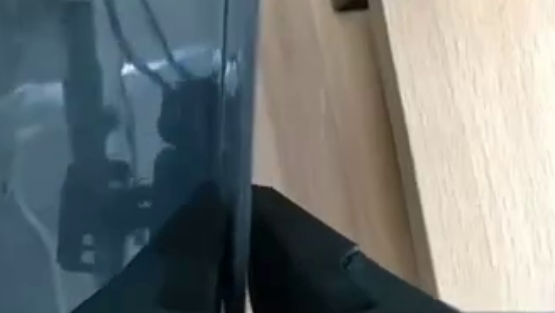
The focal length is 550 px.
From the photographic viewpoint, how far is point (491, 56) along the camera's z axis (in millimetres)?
205

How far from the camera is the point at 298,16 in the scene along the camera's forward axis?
23.8 cm

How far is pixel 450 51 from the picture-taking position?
203mm

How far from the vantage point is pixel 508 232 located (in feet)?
0.68

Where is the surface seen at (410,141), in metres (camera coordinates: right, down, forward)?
(0.045, -0.006, 0.201)

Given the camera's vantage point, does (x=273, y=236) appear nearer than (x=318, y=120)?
Yes

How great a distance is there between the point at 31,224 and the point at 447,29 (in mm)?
155

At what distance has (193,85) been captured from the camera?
167mm

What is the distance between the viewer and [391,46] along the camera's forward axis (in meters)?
0.20

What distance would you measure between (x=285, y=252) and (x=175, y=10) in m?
0.11

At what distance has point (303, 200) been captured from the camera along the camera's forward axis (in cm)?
23.8

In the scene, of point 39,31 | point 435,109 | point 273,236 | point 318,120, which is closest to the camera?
point 273,236

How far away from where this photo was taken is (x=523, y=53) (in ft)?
0.68

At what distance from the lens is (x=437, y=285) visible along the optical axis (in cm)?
20.4

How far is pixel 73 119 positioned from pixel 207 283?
11.1 cm

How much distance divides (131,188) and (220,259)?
97 millimetres

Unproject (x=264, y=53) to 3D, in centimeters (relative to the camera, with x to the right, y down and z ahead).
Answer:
(-0.6, -4.4, 23.5)

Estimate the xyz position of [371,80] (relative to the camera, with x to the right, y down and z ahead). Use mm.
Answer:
(39, -33, 244)

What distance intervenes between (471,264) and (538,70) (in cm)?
7.3

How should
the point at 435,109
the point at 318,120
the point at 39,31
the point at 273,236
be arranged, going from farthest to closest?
the point at 318,120
the point at 435,109
the point at 39,31
the point at 273,236

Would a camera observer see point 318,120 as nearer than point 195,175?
No

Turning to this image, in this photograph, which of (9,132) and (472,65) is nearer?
(9,132)

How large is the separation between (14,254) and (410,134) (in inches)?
5.39
